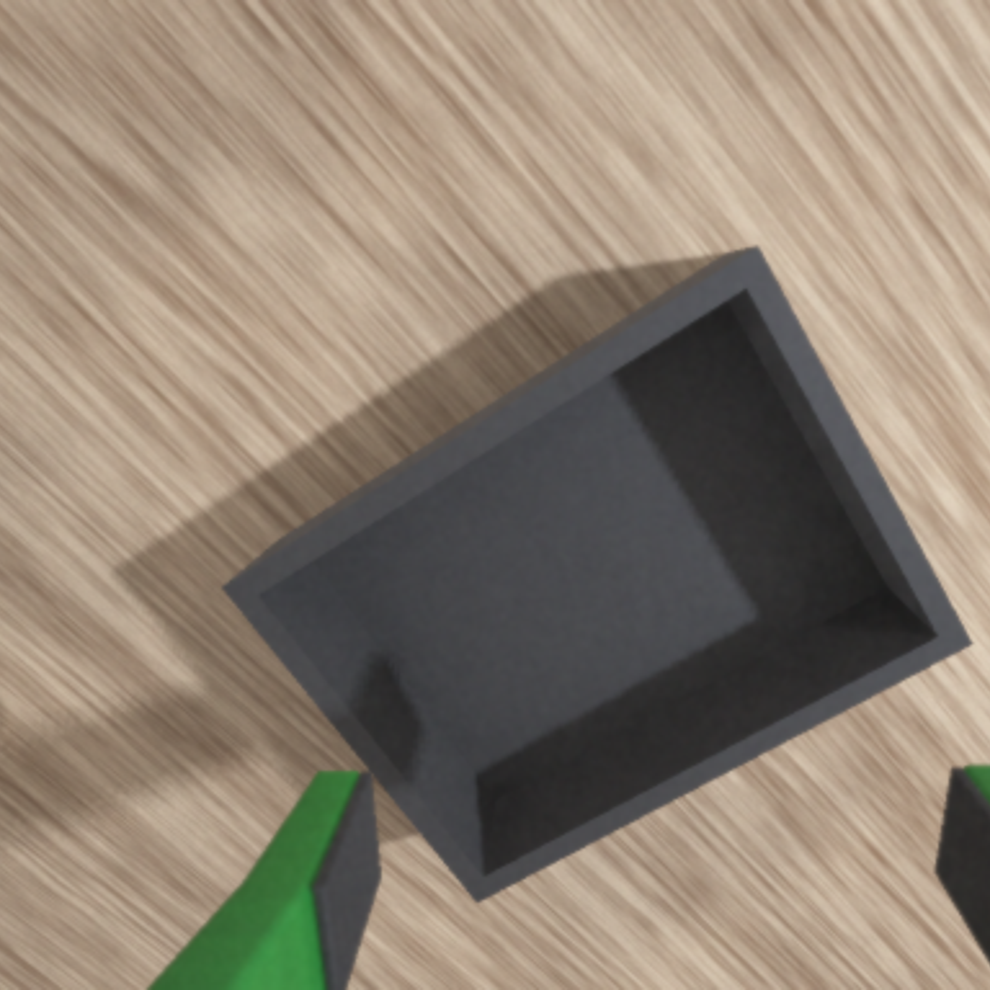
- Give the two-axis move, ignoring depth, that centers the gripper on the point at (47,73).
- Centering the claw on the point at (47,73) means moving it 4.2 in to the left and 3.8 in up.
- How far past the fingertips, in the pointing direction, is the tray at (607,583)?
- Depth-wise, along the approach, the tray lies in front of the fingers by 2.8 in.
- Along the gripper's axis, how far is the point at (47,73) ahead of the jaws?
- For the fingertips to be even with the point at (47,73), the arm must advance 3.1 in.
